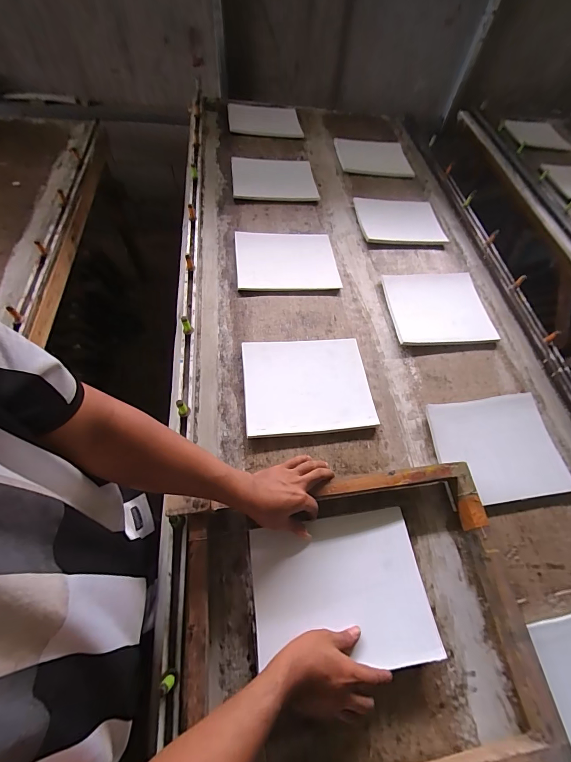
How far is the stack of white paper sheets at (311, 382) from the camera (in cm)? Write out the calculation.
Edge pixels: (244, 388), (370, 388)
Real size ~ 27.7 cm
Apparent size = 370 - 244 = 126 px
Focal length ~ 330 px
Distance = focal length * real size / apparent size = 330 * 27.7 / 126 = 72.5 cm
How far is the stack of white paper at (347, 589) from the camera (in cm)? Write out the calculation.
Edge pixels: (252, 589), (425, 589)
Real size ~ 27.5 cm
Apparent size = 425 - 252 = 173 px
Distance = focal length * real size / apparent size = 330 * 27.5 / 173 = 52.5 cm
